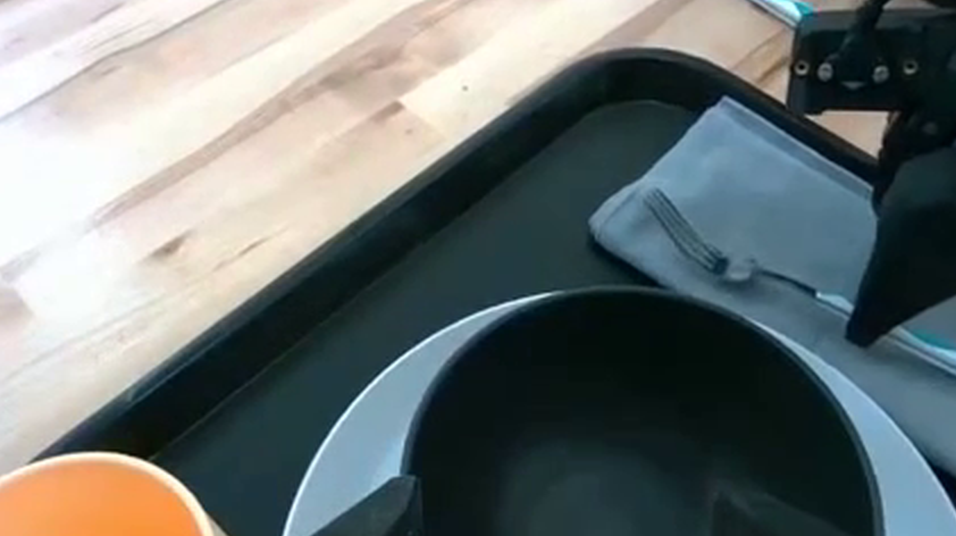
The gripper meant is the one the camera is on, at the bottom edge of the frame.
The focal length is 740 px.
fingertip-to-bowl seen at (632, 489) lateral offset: Right 4.4 centimetres.
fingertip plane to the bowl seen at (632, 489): 17.7 centimetres.
